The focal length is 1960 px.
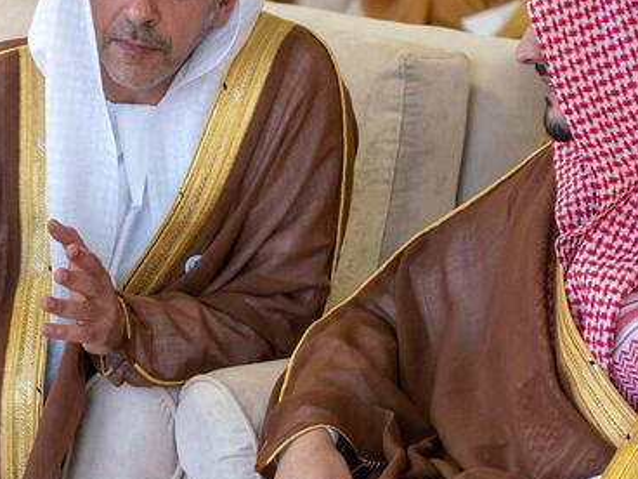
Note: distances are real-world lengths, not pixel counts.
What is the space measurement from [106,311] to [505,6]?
249 cm

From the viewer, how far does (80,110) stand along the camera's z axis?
2.82 m

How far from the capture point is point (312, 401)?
259cm

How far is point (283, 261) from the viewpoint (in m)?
2.87

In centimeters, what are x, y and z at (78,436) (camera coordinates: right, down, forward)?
(-34, 28, 274)

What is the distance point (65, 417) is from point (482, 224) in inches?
25.1

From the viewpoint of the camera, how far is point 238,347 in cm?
279

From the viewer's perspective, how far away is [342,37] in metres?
3.28

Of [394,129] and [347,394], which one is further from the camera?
[394,129]

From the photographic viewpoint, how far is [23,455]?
2723mm

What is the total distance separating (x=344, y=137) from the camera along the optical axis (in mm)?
2926

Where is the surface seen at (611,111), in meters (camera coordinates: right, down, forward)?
(0.37, -0.16, 2.46)

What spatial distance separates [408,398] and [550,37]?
1.84 feet

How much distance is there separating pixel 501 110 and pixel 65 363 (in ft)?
3.11

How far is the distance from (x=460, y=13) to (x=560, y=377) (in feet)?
8.52

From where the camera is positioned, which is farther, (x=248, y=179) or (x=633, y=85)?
(x=248, y=179)

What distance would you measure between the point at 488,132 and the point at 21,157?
2.73 feet

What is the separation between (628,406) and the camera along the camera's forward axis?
2410 millimetres

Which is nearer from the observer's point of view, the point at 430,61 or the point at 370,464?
the point at 370,464

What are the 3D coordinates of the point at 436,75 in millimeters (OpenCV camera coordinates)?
(189, -264, 3167)

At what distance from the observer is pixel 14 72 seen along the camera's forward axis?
2884 mm
